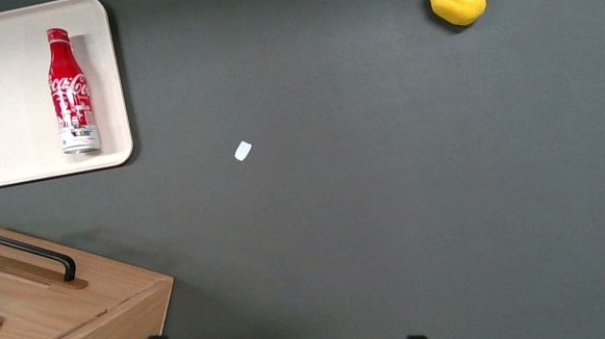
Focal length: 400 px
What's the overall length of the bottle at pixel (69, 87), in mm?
Best guess, 189 mm.
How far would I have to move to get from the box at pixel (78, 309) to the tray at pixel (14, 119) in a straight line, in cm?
The distance is about 39.4 cm.
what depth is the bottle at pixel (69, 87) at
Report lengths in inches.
23.9 in, roughly.
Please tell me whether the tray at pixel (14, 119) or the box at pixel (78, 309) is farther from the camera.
The tray lies farther out.
